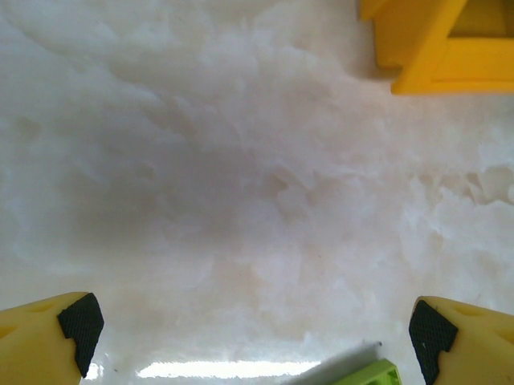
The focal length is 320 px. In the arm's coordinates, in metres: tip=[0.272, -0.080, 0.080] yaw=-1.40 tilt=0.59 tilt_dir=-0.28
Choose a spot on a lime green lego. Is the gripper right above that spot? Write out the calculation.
Lime green lego: at (382, 372)
Going straight down, the gripper lands at: (216, 271)
Offset right in the picture ≈ 0.088 m
Offset up in the picture ≈ -0.056 m
Picture right, in the arm's axes = (cos(yaw), sin(yaw)) = (cos(-1.40), sin(-1.40)) = (0.170, -0.985)
Picture up, in the arm's axes = (-sin(yaw), cos(yaw)) = (0.985, 0.170)
Move = offset right · picture right + offset up · picture up = 0.088 · (0.170, -0.985) + (-0.056) · (0.985, 0.170) = (-0.040, -0.096) m
New position = tip + move = (0.272, -0.080) + (-0.040, -0.096) = (0.232, -0.176) m
Length of the move = √((-0.040)² + (-0.096)²) = 0.104 m
Lined up (within 0.02 m)? 0.104 ≥ 0.02, so no
